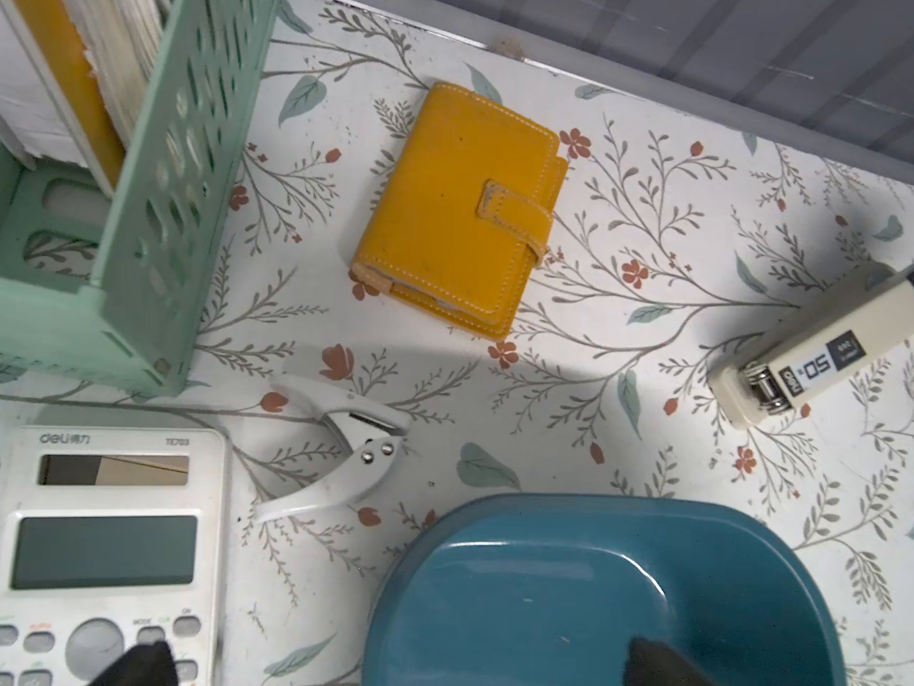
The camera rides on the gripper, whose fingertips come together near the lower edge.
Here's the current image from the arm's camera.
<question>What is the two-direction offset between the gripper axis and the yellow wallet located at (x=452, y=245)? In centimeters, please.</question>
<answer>2.7 to the right; 4.7 up</answer>
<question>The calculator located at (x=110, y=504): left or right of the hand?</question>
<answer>left</answer>
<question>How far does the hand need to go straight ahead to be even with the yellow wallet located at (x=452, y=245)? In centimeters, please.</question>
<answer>15.6</answer>
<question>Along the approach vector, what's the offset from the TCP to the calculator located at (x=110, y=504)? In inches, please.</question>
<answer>2.9</answer>
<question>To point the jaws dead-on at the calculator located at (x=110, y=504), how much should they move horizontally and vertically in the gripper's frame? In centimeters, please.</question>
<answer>10.1 to the left; 2.2 down</answer>
